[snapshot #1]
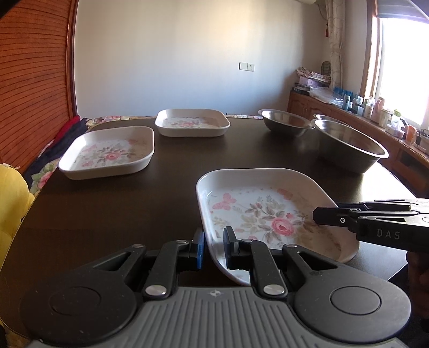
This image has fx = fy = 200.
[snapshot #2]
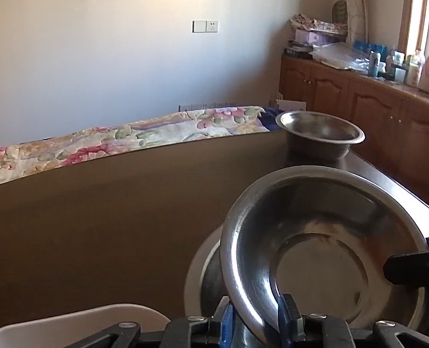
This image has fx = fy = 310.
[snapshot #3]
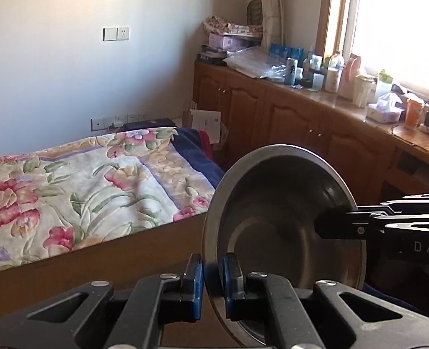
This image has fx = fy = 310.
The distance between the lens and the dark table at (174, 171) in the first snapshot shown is 25.8 centimetres.
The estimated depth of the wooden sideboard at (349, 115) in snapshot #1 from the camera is 130.9 centimetres.
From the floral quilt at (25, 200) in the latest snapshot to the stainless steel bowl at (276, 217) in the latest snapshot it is 93.3 centimetres.
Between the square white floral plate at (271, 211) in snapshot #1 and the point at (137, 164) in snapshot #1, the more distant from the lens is the point at (137, 164) in snapshot #1.
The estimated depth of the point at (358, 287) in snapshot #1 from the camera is 5.0 centimetres.
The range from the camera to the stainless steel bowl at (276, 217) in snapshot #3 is 21.1 centimetres.
